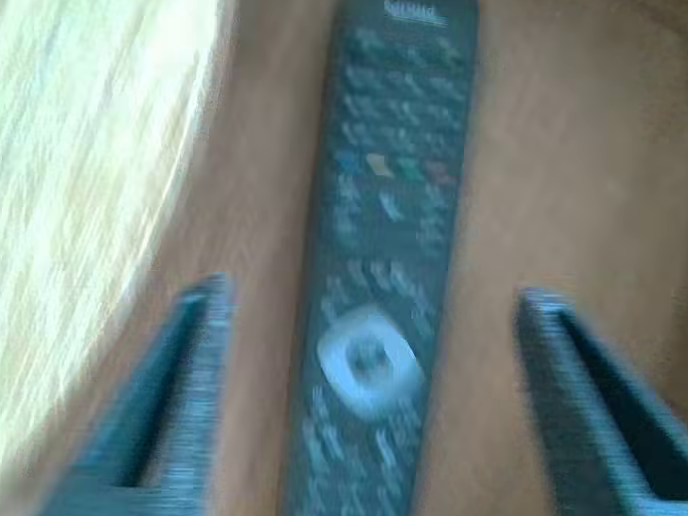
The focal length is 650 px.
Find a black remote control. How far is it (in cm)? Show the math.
Position in the image: (386, 150)
Edge pixels: (305, 266), (447, 283)
Span in pixels = √((447 - 305)² + (283 - 266)²) = 143 px
Real span ≈ 4.6 cm
Distance = focal length × real span / span in pixels = 650 × 4.6 / 143 = 20.9 cm
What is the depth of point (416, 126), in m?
0.20
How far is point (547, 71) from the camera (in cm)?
22.2
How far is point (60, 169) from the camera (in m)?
0.12
